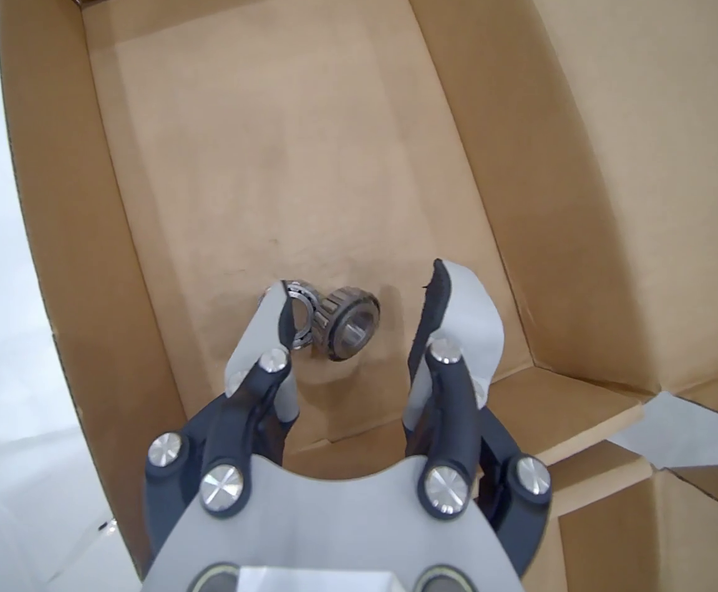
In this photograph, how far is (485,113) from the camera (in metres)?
0.150

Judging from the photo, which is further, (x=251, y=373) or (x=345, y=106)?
(x=345, y=106)

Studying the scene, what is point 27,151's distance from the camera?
0.326 ft

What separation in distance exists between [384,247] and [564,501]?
13.6 centimetres

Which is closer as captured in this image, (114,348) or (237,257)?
(114,348)

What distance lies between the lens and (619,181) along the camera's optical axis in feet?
0.367

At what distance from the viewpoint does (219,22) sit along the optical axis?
0.157 meters

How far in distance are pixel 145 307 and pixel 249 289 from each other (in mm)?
54

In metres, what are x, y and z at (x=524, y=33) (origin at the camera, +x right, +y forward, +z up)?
(0.072, 0.118, 0.113)

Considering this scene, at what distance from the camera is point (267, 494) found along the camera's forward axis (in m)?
0.058

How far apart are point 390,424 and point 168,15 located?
272mm

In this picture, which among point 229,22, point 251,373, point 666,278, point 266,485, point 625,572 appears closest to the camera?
point 266,485

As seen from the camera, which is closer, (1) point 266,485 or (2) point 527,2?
(1) point 266,485

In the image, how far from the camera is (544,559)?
176mm

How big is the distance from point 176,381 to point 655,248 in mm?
230

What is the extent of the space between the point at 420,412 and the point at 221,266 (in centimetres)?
12.9

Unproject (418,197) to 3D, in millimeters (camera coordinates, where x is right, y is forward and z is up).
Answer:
(34, 170, 57)

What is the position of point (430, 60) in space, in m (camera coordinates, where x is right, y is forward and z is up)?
(0.043, 0.169, 0.142)

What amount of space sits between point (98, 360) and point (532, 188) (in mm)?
205

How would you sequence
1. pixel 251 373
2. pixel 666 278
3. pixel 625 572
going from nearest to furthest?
1. pixel 251 373
2. pixel 666 278
3. pixel 625 572

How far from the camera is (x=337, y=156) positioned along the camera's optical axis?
0.542 feet

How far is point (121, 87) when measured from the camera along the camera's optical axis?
0.153m

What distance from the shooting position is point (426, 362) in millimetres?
84
